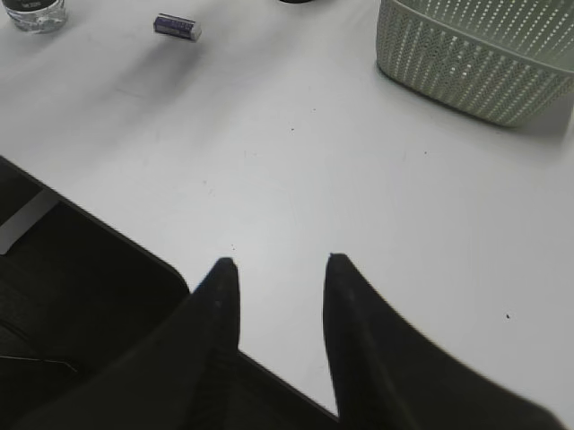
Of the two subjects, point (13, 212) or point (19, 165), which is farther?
point (13, 212)

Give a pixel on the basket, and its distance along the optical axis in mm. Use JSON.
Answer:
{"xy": [465, 62], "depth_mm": 400}

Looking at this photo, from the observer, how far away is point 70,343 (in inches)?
37.79

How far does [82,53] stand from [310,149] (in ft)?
0.84

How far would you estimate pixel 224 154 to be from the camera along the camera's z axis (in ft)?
1.31

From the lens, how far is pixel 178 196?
14.67 inches

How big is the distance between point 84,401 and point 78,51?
47.1 cm

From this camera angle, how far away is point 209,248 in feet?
1.15

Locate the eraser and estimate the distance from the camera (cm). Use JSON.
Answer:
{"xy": [177, 26], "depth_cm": 47.0}

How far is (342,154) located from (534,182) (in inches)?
7.08

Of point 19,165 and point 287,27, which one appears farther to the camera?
point 287,27

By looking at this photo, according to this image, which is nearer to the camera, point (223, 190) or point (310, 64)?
point (223, 190)

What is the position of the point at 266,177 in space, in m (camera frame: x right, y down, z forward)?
(-0.020, -0.019, 0.390)

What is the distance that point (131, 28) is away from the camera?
0.48m

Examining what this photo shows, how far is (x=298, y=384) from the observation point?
0.30m

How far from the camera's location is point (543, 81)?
1.255 ft

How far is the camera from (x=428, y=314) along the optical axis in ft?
1.10

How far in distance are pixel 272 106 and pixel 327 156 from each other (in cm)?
7.9

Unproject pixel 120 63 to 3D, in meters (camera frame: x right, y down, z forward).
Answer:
(-0.171, -0.138, 0.450)
